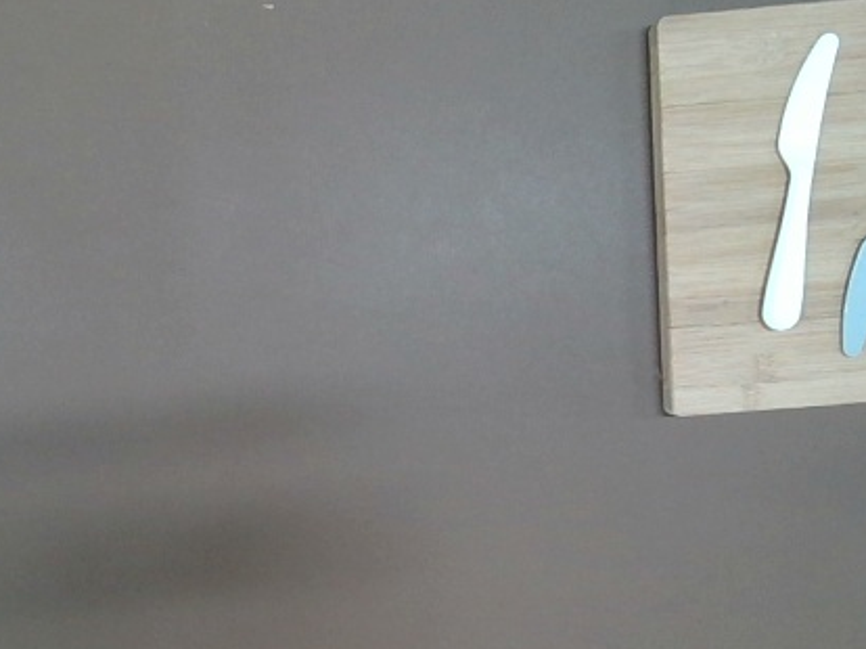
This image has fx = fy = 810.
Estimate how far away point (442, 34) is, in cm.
48.8
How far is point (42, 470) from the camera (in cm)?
52.6
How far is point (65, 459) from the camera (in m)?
0.525
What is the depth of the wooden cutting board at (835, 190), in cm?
48.0
